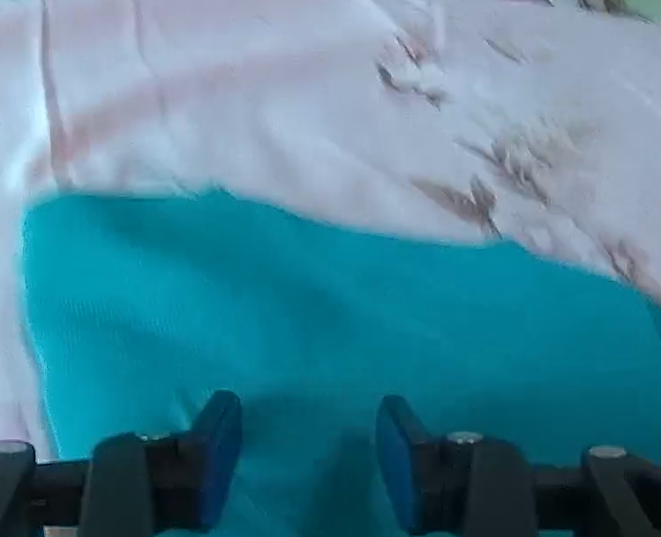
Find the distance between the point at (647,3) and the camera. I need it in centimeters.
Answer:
242.4
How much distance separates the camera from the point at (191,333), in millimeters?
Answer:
176
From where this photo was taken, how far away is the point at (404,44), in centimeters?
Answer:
43.1
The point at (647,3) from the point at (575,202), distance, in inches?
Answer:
103.4
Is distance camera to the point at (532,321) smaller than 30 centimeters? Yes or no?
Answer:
Yes
